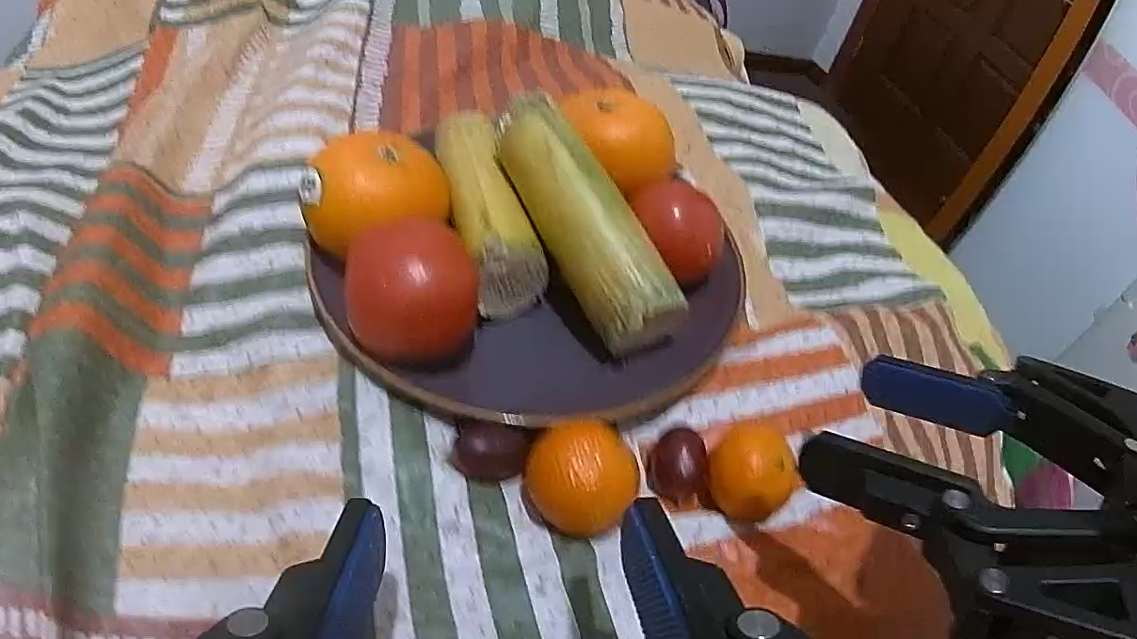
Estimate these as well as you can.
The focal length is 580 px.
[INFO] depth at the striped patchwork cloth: 17cm.
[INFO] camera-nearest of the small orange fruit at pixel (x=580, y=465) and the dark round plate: The small orange fruit.
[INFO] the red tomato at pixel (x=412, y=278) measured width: 4cm.
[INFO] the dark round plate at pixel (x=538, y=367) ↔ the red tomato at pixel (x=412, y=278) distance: 6cm.
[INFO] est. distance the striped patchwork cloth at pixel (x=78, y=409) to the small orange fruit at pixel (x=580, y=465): 18cm.
